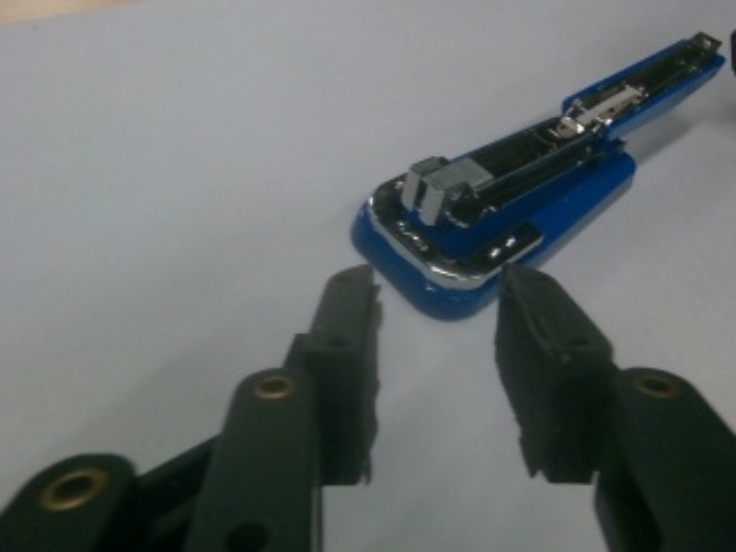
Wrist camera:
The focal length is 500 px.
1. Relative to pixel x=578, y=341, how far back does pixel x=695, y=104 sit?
~20.9 cm
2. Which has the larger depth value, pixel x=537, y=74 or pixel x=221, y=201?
Pixel x=537, y=74
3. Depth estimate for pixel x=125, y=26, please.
~26.6 cm
